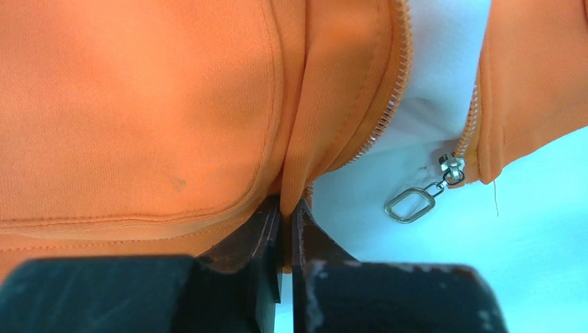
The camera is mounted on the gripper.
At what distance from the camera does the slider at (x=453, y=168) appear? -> 0.140m.
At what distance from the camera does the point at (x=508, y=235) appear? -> 0.163m.
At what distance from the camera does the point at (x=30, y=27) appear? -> 0.114m.
